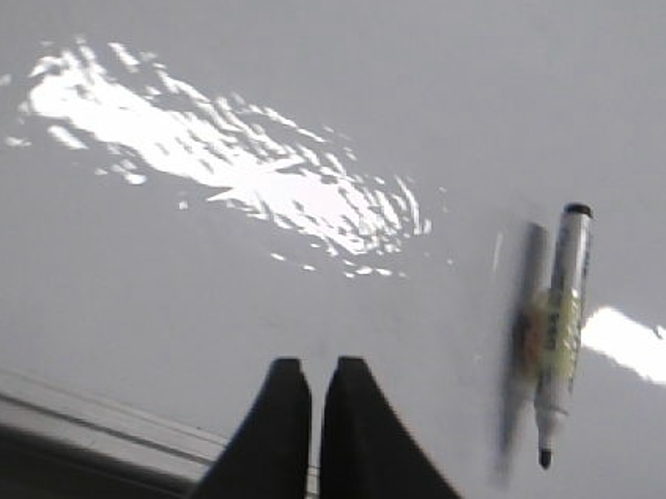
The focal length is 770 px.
Pixel 189,462 or pixel 575,200: which one is farther away from the camera?
[A] pixel 189,462
[B] pixel 575,200
B
Pixel 613,463 or pixel 633,129: which one is farther away from the camera?
[A] pixel 633,129
[B] pixel 613,463
A
Pixel 265,389 or pixel 60,395: which one is farther away from the camera?
[A] pixel 60,395
[B] pixel 265,389
A
If you stretched a string from pixel 575,200 straight to pixel 60,395, how long would it be?
[A] 490 mm
[B] 278 mm
B
Not the pixel distance, the real one: how far is pixel 633,129 from pixel 265,389?
[A] 409 mm
[B] 626 mm
A
Judge whether pixel 109,233 lies more than 210 mm away from the camera.
[A] Yes
[B] No
A
